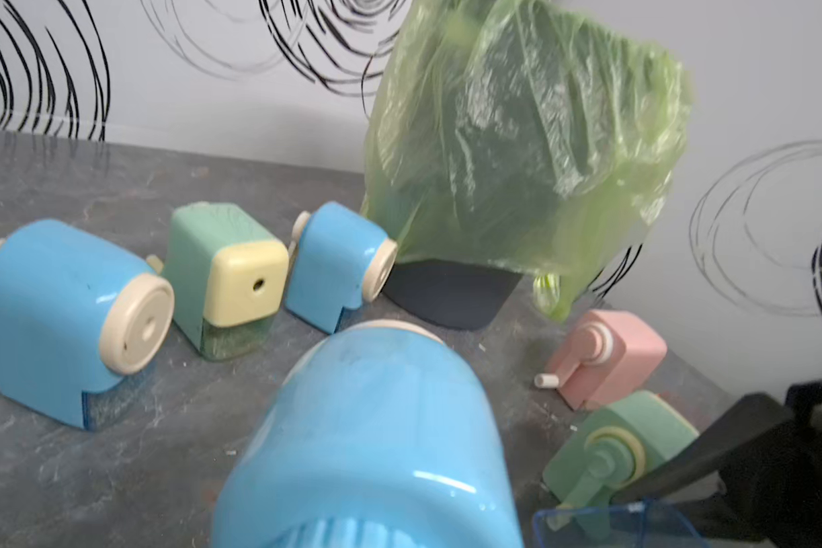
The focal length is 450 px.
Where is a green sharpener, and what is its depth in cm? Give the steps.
Pixel: (618, 447)
Edge pixels: (551, 492), (671, 406)
Apparent size = √((671 − 551)² + (492 − 406)²) = 148 px
True size ≈ 9.4 cm
Distance from the camera = focal length × true size / apparent size = 450 × 9.4 / 148 = 28.6 cm
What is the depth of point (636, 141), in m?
0.300
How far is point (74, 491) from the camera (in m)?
0.215
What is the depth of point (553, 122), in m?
0.292
